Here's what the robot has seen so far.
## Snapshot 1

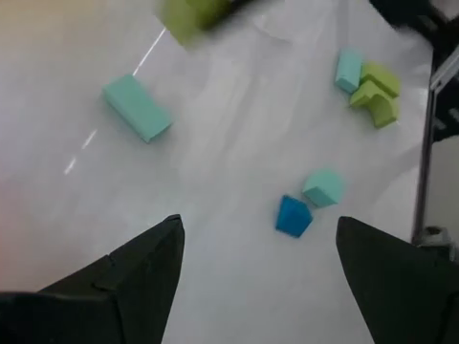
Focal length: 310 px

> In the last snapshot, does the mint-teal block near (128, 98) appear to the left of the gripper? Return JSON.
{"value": true}
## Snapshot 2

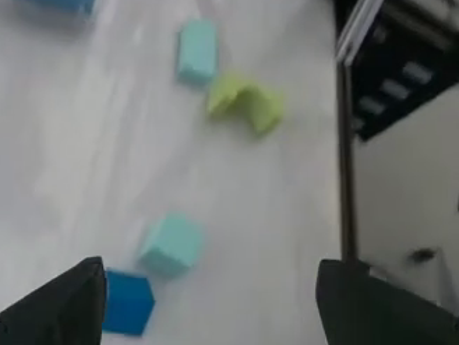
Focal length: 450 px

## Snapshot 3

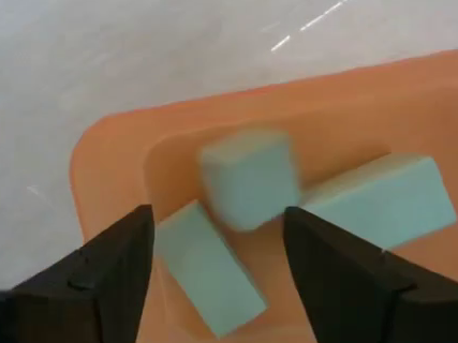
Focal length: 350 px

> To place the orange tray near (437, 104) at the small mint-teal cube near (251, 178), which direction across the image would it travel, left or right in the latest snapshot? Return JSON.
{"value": "left"}
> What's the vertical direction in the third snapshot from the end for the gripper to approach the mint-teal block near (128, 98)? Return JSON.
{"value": "up"}
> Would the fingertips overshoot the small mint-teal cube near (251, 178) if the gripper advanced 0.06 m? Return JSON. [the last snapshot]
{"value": true}
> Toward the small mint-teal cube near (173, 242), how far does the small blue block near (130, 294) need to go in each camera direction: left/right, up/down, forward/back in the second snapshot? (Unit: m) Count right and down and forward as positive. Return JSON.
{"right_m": 0.027, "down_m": -0.031, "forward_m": 0.012}
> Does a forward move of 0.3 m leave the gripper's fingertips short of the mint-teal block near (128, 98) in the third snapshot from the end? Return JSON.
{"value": false}
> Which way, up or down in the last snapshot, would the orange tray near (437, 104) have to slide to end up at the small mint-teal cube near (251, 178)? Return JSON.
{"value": "down"}
